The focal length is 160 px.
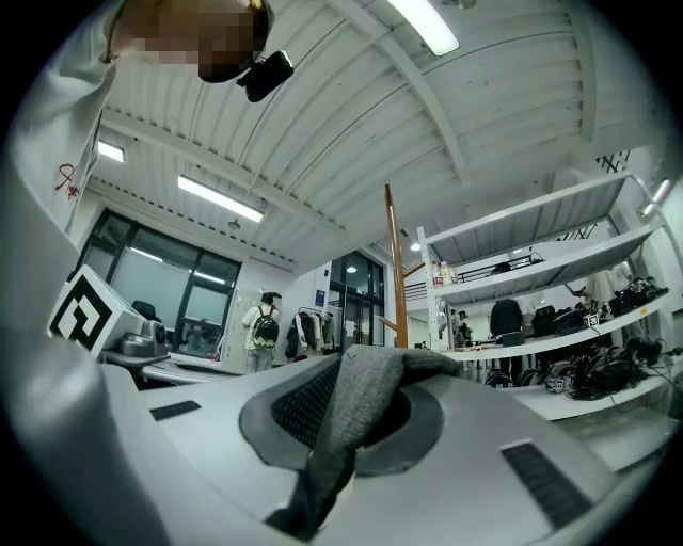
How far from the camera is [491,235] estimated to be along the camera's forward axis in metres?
0.992

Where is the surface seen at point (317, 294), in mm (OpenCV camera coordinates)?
(-721, 526, 4292)

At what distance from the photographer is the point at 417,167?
156.1cm

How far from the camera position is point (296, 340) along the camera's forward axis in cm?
338.3

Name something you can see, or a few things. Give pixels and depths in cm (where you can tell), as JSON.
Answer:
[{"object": "woven grey cloth", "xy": [359, 411]}, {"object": "rack", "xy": [396, 276], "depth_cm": 50.6}]

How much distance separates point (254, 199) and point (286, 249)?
1.354 metres

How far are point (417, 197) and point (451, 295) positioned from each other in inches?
56.64

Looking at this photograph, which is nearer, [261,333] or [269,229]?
[261,333]

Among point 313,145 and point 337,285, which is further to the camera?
point 337,285

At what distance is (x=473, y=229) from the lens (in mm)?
935

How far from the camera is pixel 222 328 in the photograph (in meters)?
2.793

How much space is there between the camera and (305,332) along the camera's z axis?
3576 millimetres

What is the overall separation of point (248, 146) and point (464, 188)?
2.517 metres

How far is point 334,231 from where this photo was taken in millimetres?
2508

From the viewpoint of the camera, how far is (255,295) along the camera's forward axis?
108.61 inches

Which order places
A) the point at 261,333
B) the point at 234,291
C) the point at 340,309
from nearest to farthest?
the point at 261,333, the point at 234,291, the point at 340,309

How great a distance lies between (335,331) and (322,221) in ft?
11.217

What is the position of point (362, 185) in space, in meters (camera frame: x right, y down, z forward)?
(0.227, -1.140, 1.870)
